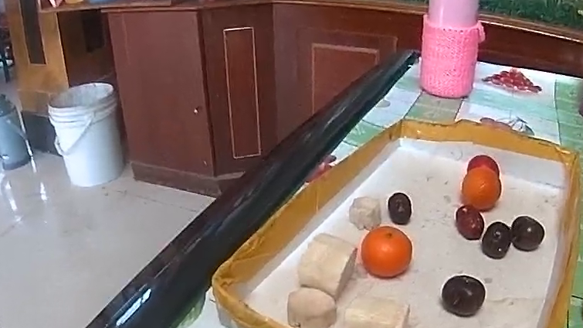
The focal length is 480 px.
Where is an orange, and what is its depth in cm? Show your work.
Position in the image: (384, 250)
Edge pixels: (386, 225), (386, 278)
Span in pixels = 278 - 225 = 53 px
True span ≈ 3.5 cm
Depth = focal length · true span / span in pixels = 480 · 3.5 / 53 = 31.7 cm
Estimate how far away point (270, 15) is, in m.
1.49
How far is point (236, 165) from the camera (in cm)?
176.3
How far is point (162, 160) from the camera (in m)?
1.80
